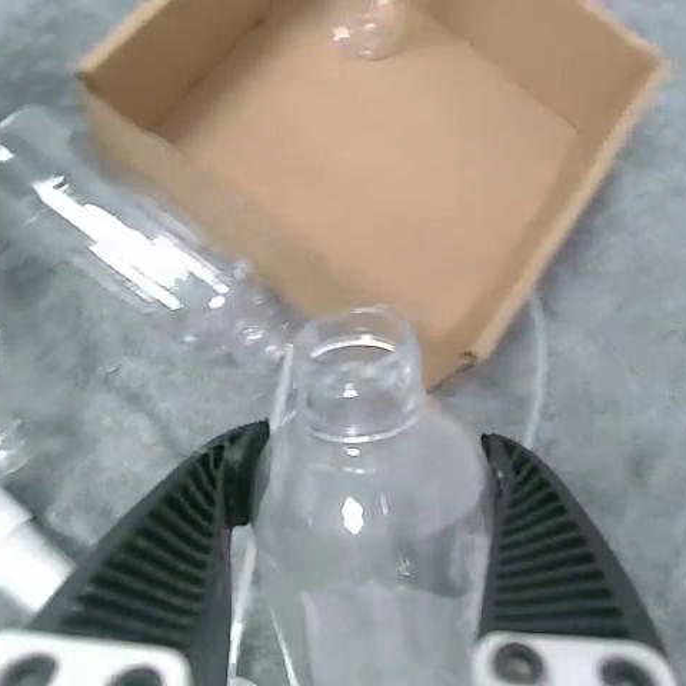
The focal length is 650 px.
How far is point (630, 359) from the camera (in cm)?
26.5
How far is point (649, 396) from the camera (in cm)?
26.1
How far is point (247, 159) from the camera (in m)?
0.260
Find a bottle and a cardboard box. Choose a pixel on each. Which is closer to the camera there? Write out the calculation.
Bottle: at (373, 496), depth ≈ 10.8 cm
Cardboard box: at (418, 182), depth ≈ 27.2 cm
Compare the depths: 10.8 < 27.2
Closer to the camera: bottle
